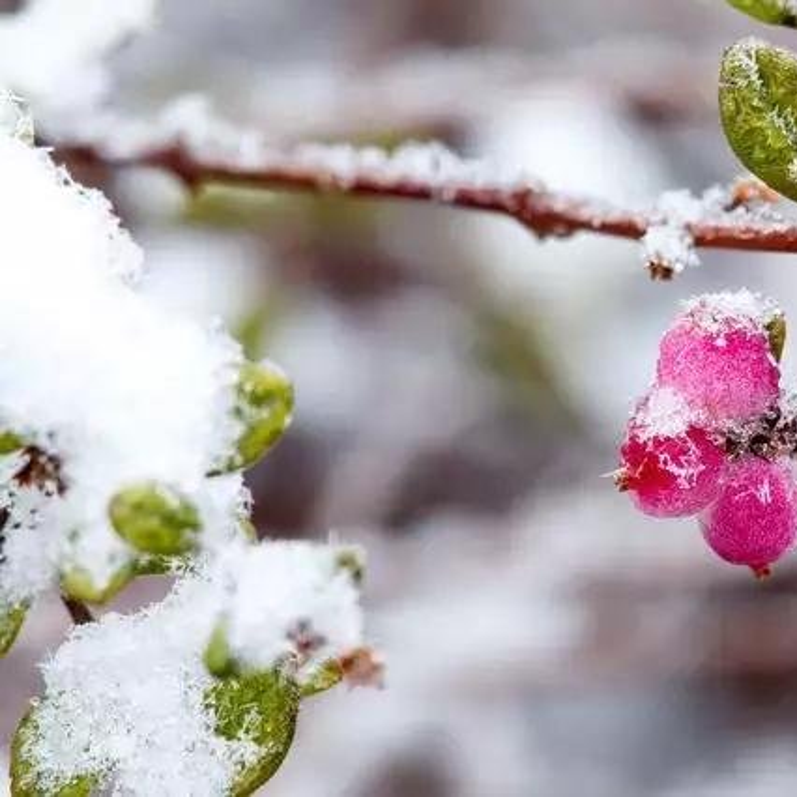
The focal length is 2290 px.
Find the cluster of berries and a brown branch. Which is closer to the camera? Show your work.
Cluster of berries: at (702, 427), depth ≈ 15.1 cm
Brown branch: at (530, 199), depth ≈ 18.6 cm
Compare the depths: 15.1 < 18.6
Closer: cluster of berries
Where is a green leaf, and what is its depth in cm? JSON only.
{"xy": [782, 122], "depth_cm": 15.0}
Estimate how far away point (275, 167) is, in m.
0.207
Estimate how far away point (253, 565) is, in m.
0.141
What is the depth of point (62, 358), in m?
0.144
